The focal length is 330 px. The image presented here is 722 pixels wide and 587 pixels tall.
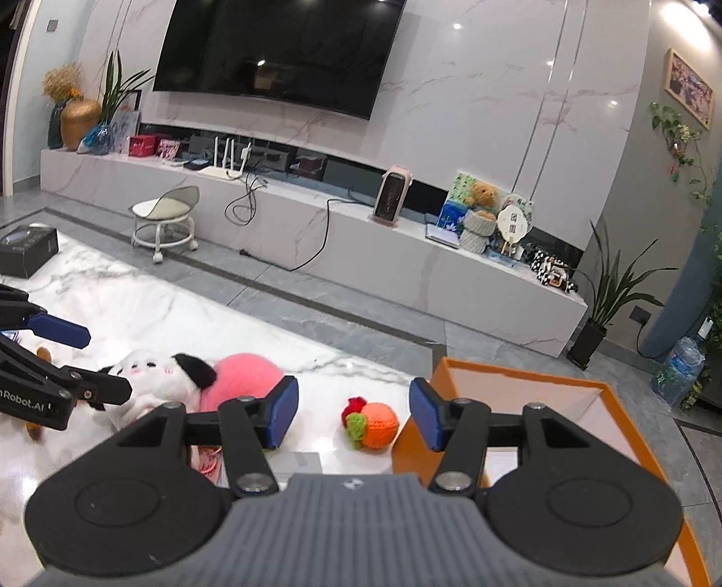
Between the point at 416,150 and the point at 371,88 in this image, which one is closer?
the point at 371,88

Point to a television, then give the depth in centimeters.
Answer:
[280, 50], 114.5 centimeters

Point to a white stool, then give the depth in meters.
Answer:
[165, 221], 1.161 meters

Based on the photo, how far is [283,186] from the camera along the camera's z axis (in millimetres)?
1444

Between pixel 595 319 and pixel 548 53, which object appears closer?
pixel 548 53

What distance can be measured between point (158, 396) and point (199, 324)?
0.613ft

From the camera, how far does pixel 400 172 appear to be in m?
1.204

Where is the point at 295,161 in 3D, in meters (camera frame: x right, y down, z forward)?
(-0.283, -0.679, 1.498)

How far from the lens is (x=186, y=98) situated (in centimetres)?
139.5

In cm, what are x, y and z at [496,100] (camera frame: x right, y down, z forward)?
(61.3, -87.9, 118.1)

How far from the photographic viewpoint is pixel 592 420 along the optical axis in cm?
27.7

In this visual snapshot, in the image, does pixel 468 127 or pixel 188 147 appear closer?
pixel 468 127

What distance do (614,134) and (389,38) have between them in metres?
1.119

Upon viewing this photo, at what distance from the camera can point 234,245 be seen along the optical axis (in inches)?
56.49

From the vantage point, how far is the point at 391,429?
28.0 cm

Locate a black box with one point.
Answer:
(27,249)

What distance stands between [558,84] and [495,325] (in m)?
1.156

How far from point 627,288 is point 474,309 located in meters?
0.792

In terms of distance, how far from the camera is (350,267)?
54.43 inches

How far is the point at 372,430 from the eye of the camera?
276mm
